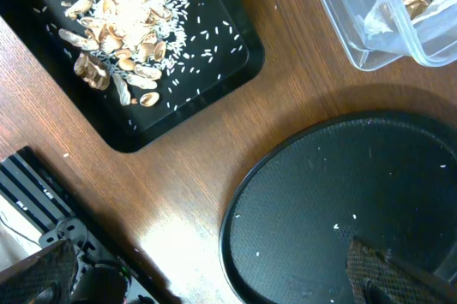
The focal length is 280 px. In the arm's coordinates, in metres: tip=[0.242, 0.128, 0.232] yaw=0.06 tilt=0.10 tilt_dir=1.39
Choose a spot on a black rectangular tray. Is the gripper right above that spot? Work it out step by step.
Black rectangular tray: pixel (129, 125)
Going straight down, the gripper lands at: (210, 109)
Error right in the picture ≈ -0.094 m
Error up in the picture ≈ -0.020 m
Picture right, in the arm's axes = (cos(yaw), sin(yaw)) = (cos(0.06), sin(0.06)) = (0.998, 0.060)
Picture up, in the arm's axes = (-sin(yaw), cos(yaw)) = (-0.060, 0.998)
Move = error right × picture right + error up × picture up = -0.094 × (0.998, 0.060) + (-0.020) × (-0.060, 0.998) = (-0.093, -0.026) m
Goal = tip + move = (0.242, 0.128) + (-0.093, -0.026) = (0.149, 0.102) m
Distance to move = √((-0.093)² + (-0.026)²) = 0.097 m
Lined up (within 0.02 m)? 0.097 ≥ 0.02, so no
